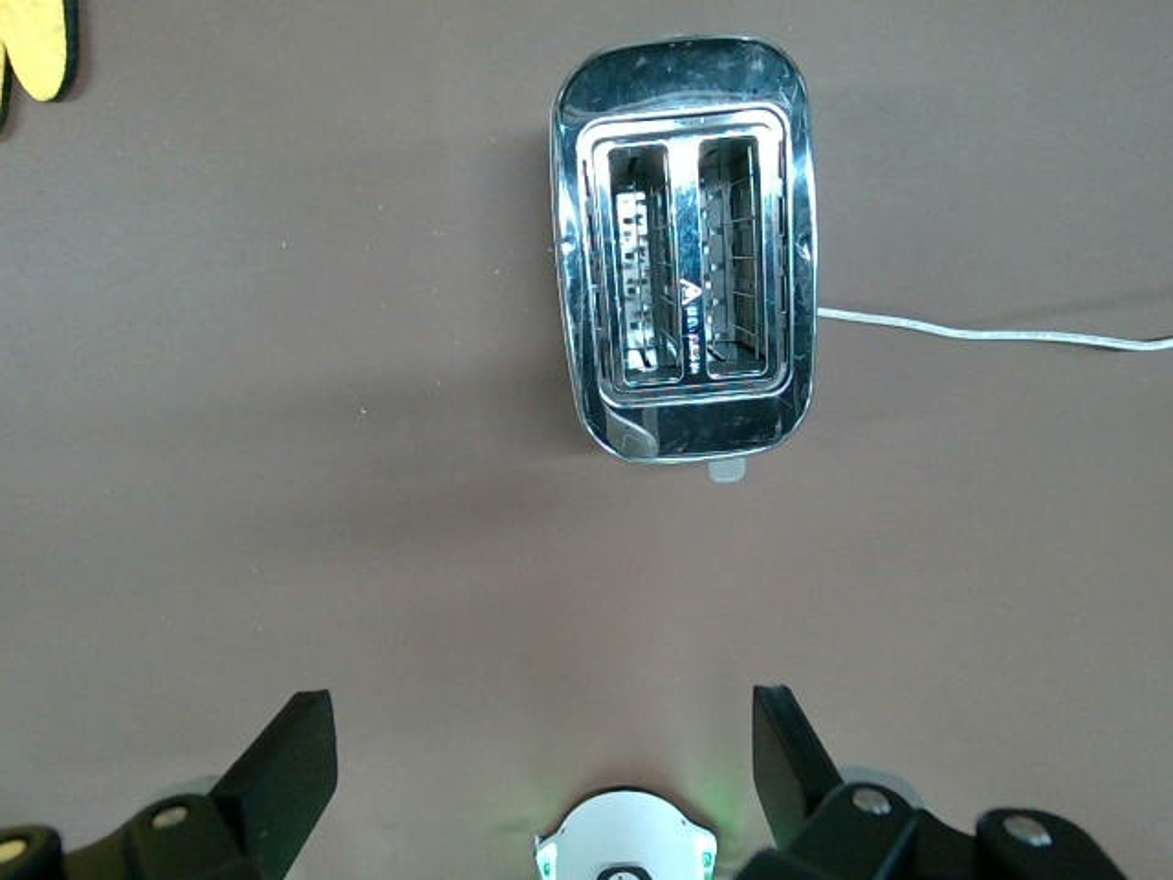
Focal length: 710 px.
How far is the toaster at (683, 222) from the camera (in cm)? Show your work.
Physical size ≈ 24.5 cm
Endpoints: (678, 39), (691, 460)
Size in pixels = √((691 − 678)² + (460 − 39)²) = 421 px
Depth = focal length × physical size ÷ size in pixels = 710 × 24.5 ÷ 421 = 41.3 cm
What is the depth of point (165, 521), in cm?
66.3
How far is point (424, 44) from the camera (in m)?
0.556
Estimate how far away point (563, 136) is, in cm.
40.5
